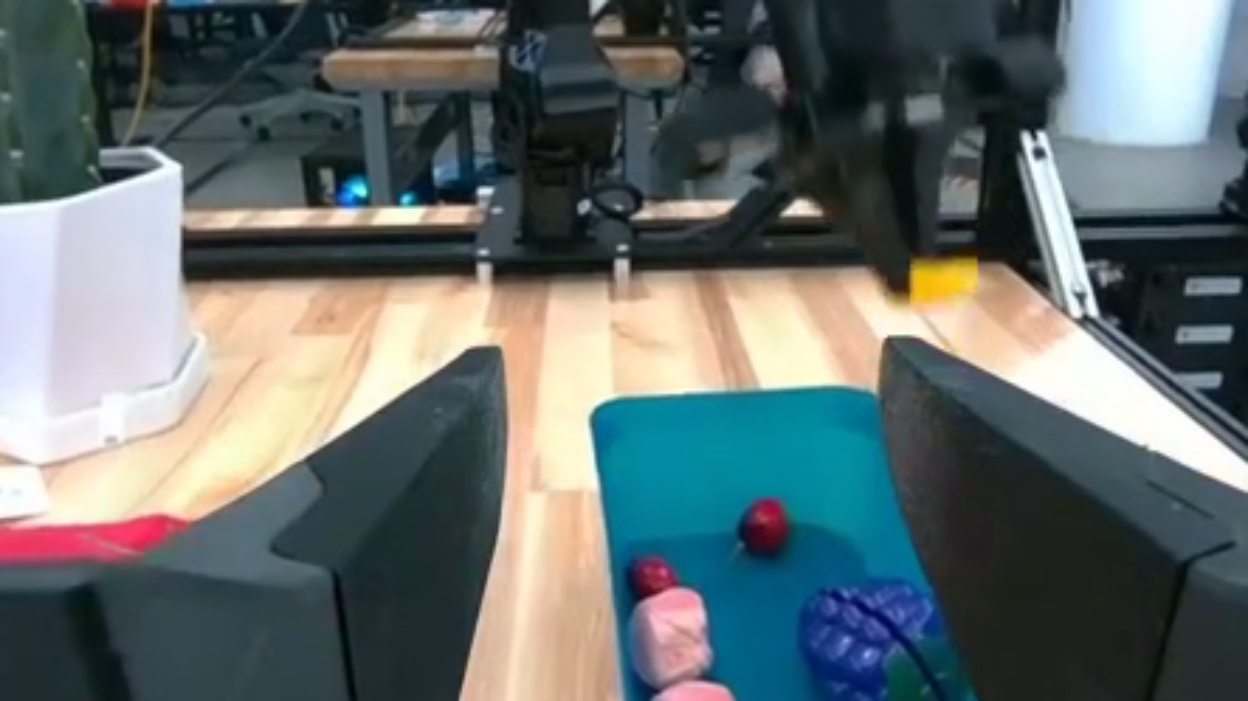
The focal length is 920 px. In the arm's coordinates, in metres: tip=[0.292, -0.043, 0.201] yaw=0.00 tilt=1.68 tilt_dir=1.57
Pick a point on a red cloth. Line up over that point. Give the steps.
Red cloth: at (26, 539)
Where the gripper would land: below the image
Gap right in the image ≈ -0.273 m
Gap up in the image ≈ 0.263 m
Image right, in the arm's axes = (cos(yaw), sin(yaw)) = (cos(0.00), sin(0.00)) = (1.000, 0.000)
Image up, in the arm's axes = (-sin(yaw), cos(yaw)) = (0.000, 1.000)
Move = gap right × image right + gap up × image up = -0.273 × (1.000, 0.000) + 0.263 × (0.000, 1.000) = (-0.273, 0.263) m
Goal = tip + move = (0.292, -0.043) + (-0.273, 0.263) = (0.019, 0.220) m
Length of the move = √((-0.273)² + 0.263²) = 0.379 m
Lined up before moving (within 0.02 m)? 0.379 ≥ 0.02, so no
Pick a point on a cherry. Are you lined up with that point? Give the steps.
Cherry: at (646, 575)
Where the gripper would land: below the image
Gap right in the image ≈ 0.007 m
Gap up in the image ≈ 0.219 m
Image right, in the arm's axes = (cos(yaw), sin(yaw)) = (cos(0.00), sin(0.00)) = (1.000, 0.000)
Image up, in the arm's axes = (-sin(yaw), cos(yaw)) = (0.000, 1.000)
Move = gap right × image right + gap up × image up = 0.007 × (1.000, 0.000) + 0.219 × (0.000, 1.000) = (0.007, 0.219) m
Goal = tip + move = (0.292, -0.043) + (0.007, 0.219) = (0.299, 0.176) m
Length of the move = √(0.007² + 0.219²) = 0.219 m
Lined up (within 0.02 m)? 0.219 ≥ 0.02, so no
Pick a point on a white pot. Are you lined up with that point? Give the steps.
White pot: at (46, 280)
Where the gripper would land: below the image
Gap right in the image ≈ -0.289 m
Gap up in the image ≈ 0.329 m
Image right, in the arm's axes = (cos(yaw), sin(yaw)) = (cos(0.00), sin(0.00)) = (1.000, 0.000)
Image up, in the arm's axes = (-sin(yaw), cos(yaw)) = (0.000, 1.000)
Move = gap right × image right + gap up × image up = -0.289 × (1.000, 0.000) + 0.329 × (0.000, 1.000) = (-0.289, 0.329) m
Goal = tip + move = (0.292, -0.043) + (-0.289, 0.329) = (0.003, 0.286) m
Length of the move = √((-0.289)² + 0.329²) = 0.438 m
Lined up (within 0.02 m)? 0.438 ≥ 0.02, so no
